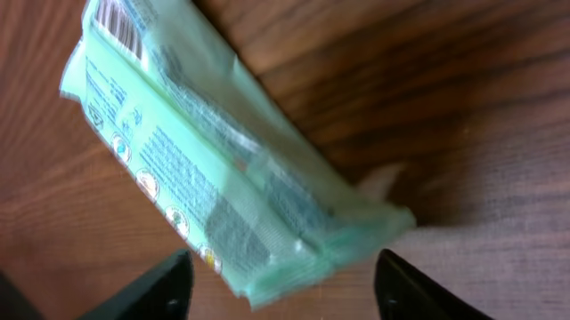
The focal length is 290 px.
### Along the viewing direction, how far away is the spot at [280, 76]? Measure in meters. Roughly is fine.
Roughly 0.10 m from the viewpoint.

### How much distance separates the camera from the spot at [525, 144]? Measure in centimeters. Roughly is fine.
Around 8 cm.

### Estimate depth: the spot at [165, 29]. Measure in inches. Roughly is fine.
It's roughly 4 in from the lens.

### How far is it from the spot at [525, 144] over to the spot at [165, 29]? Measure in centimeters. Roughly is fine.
I'd say 11 cm.

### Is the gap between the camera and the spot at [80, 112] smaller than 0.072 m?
No

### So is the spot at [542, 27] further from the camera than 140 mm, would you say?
No

